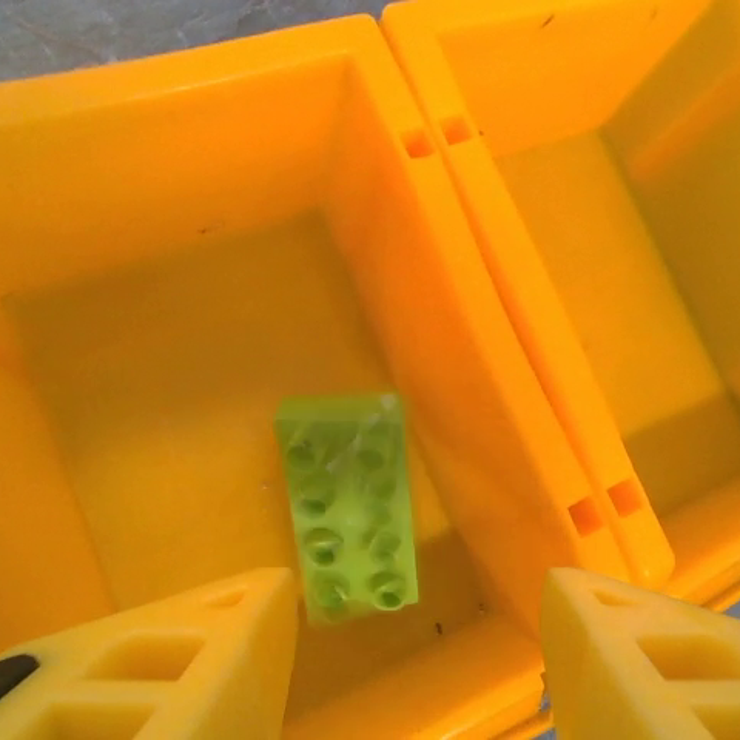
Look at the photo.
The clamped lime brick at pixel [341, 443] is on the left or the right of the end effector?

Left

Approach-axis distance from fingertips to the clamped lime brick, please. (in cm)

6.8 centimetres

